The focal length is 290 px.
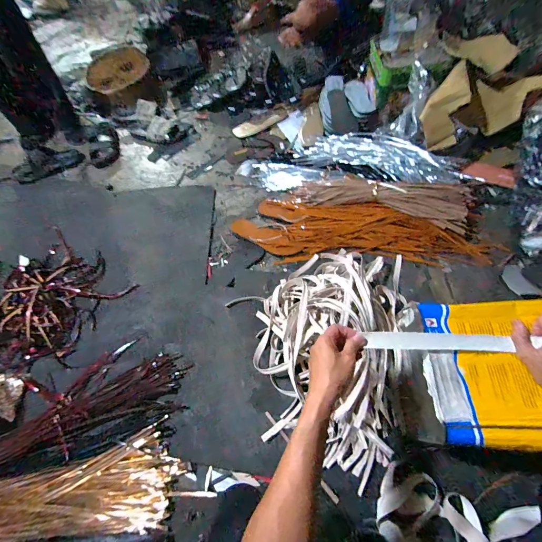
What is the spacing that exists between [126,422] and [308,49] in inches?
61.09

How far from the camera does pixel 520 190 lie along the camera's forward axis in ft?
2.859

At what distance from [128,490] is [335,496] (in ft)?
1.513

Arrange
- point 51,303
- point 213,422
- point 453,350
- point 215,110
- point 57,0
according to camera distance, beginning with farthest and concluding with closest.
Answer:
point 57,0 → point 215,110 → point 51,303 → point 213,422 → point 453,350

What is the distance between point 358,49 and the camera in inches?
47.96

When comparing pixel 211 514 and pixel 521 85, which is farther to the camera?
pixel 521 85

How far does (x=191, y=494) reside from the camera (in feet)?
2.144

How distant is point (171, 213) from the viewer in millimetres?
1063

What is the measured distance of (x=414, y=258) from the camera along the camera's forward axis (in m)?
0.878

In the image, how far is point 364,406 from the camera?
625 millimetres

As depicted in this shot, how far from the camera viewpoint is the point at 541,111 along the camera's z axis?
85.8cm

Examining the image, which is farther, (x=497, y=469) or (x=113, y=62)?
(x=113, y=62)

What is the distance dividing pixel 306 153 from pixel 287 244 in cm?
42.9

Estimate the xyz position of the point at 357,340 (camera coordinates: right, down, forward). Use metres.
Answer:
(0.142, 0.115, 0.487)

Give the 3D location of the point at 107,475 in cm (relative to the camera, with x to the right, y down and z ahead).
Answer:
(-37.8, 47.3, 67.9)

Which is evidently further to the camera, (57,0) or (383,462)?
(57,0)

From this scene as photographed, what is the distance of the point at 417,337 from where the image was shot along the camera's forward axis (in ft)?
1.700

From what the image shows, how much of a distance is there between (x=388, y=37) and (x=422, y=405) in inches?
46.74

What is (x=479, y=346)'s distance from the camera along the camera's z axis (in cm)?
50.5

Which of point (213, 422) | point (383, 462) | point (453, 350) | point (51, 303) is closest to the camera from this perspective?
point (453, 350)

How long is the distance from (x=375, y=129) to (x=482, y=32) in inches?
23.86

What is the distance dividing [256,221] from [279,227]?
0.297 feet

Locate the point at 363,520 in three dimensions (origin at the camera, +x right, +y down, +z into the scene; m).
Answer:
(0.187, 0.502, 0.592)
